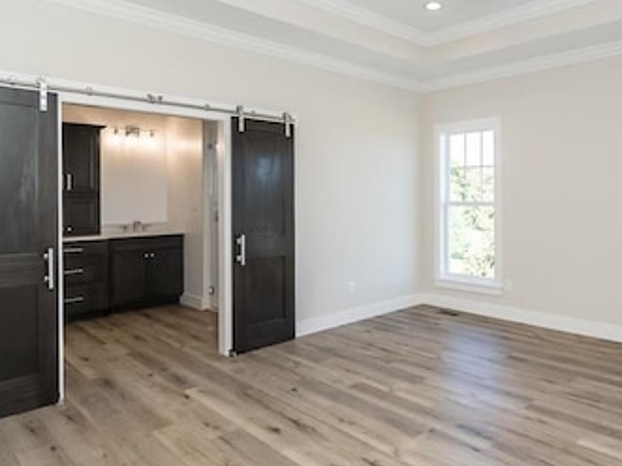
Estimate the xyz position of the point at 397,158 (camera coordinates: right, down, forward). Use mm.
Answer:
(1110, -924, 5890)

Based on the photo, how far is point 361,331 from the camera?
5199 millimetres

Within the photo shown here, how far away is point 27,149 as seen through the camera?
368 centimetres

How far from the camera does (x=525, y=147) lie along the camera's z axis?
16.2 ft

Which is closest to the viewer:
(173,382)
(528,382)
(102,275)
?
(528,382)

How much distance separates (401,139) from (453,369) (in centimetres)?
301

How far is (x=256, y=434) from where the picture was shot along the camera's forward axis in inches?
125

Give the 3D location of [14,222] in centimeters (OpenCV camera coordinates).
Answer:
(-183, -10, 370)

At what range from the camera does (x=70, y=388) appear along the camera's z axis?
4.19 m

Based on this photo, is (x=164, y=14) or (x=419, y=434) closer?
(x=419, y=434)

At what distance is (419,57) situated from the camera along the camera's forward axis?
200 inches

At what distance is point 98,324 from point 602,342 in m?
5.31

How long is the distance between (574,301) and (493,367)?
1431 millimetres

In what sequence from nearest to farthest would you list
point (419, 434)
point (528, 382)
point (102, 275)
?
1. point (419, 434)
2. point (528, 382)
3. point (102, 275)

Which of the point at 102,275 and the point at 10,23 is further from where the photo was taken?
the point at 102,275

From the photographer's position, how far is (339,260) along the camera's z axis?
5.49m

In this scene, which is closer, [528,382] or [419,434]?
[419,434]

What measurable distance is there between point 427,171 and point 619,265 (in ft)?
8.65

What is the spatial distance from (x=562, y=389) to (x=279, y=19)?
144 inches

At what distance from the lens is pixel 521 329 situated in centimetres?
487

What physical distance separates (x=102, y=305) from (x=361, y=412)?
402cm

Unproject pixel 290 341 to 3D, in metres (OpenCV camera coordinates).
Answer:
(-0.12, 1.02, 5.03)

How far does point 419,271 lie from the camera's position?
6252 millimetres
